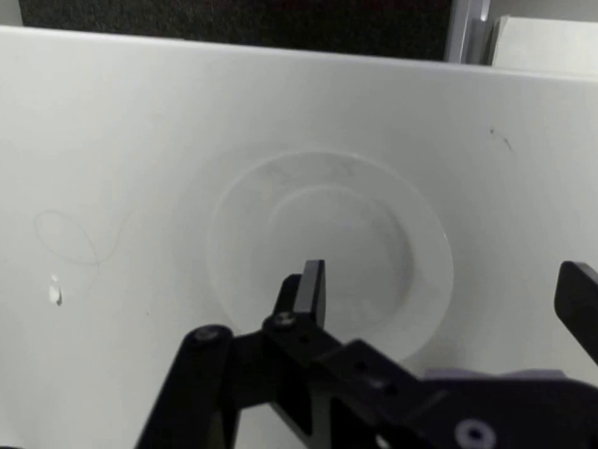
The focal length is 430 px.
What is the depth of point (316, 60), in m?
0.28
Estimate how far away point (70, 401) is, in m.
0.45
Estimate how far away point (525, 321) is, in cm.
32.3
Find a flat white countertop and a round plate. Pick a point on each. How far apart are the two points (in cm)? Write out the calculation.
Flat white countertop: pixel (555, 163), depth ≈ 27.8 cm
Round plate: pixel (343, 242), depth ≈ 32.3 cm
Offset in the image plane ≈ 14.9 cm
Depth offset = 32.3 - 27.8 = 4.5 cm
Total distance = sqrt(offset in the image plane^2 + depth offset^2) = sqrt(14.9^2 + 4.5^2) = 15.6 cm
